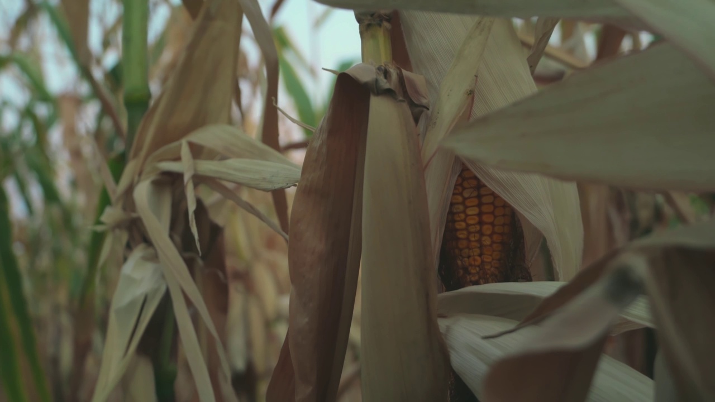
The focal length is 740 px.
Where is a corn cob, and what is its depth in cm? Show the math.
Position in the image: (480, 237)
Edge pixels: (469, 168), (487, 282)
Span in the image = √((487 − 469)² + (282 − 168)²) = 115 px
Physical span ≈ 7.4 cm
Depth = focal length × physical span / span in the image = 740 × 7.4 / 115 = 47.6 cm
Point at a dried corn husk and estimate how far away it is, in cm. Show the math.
Position in the image: (395, 262)
Edge pixels: (389, 70), (406, 399)
Span in the image = √((406 − 389)² + (399 − 70)²) = 329 px
Physical span ≈ 17.8 cm
Depth = focal length × physical span / span in the image = 740 × 17.8 / 329 = 40.0 cm
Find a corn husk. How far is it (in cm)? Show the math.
Position in the image: (327, 244)
Edge pixels: (306, 399), (349, 70)
Span in the image = √((349 − 306)² + (399 − 70)²) = 332 px
Physical span ≈ 19.9 cm
Depth = focal length × physical span / span in the image = 740 × 19.9 / 332 = 44.4 cm
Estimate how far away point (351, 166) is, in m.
0.451
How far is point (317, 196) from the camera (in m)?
0.446
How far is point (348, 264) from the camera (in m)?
0.455
